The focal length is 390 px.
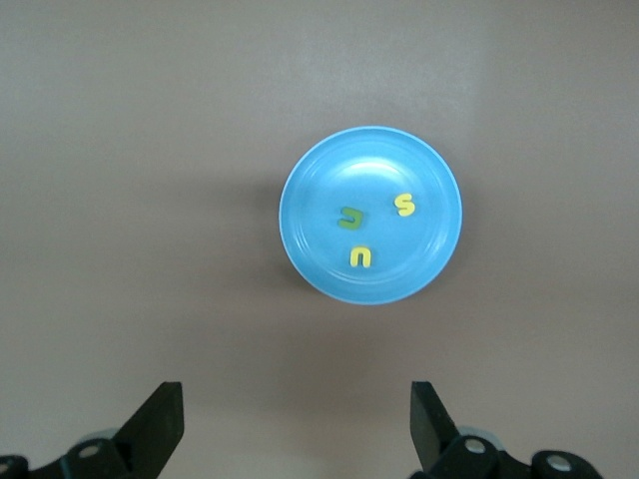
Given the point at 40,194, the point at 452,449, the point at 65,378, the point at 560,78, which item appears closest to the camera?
the point at 452,449

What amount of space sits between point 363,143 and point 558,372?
38.0 cm

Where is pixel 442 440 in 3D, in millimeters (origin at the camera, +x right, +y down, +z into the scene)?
(35, 58, 113)

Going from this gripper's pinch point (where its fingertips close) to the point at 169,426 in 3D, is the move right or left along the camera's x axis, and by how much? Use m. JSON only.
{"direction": "left", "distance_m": 0.044}

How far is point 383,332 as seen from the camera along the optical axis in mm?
483

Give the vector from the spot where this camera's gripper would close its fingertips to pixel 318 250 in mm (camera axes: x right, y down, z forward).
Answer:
(5, -54, 286)

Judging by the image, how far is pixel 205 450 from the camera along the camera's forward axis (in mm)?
544

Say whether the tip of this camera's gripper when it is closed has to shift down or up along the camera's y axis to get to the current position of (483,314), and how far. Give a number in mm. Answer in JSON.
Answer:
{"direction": "down", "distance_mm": 25}

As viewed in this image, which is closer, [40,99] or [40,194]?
[40,99]

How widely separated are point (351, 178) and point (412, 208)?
0.07 m

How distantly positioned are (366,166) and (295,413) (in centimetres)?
33.9

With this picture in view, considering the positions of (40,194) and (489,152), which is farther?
(40,194)

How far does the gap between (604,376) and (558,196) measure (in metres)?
0.25

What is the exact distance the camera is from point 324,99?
0.41 meters

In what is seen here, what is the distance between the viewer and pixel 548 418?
0.51 metres

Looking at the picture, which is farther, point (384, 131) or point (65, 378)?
point (65, 378)

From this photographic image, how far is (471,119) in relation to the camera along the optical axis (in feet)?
1.35

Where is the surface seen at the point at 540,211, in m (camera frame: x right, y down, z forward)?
(0.247, -0.037, 0.435)

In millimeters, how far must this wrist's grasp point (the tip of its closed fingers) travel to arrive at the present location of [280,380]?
366

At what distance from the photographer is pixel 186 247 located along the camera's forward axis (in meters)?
0.46

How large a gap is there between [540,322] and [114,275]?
52.9 cm

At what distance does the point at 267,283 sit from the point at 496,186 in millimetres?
288

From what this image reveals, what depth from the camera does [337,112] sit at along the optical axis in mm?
417

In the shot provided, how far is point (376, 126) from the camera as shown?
0.40 m

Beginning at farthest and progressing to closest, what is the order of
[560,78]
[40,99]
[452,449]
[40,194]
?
[40,194] → [40,99] → [560,78] → [452,449]

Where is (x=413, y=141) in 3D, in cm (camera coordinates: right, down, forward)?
(9.4, -10.6, 40.0)

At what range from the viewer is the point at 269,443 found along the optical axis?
535mm
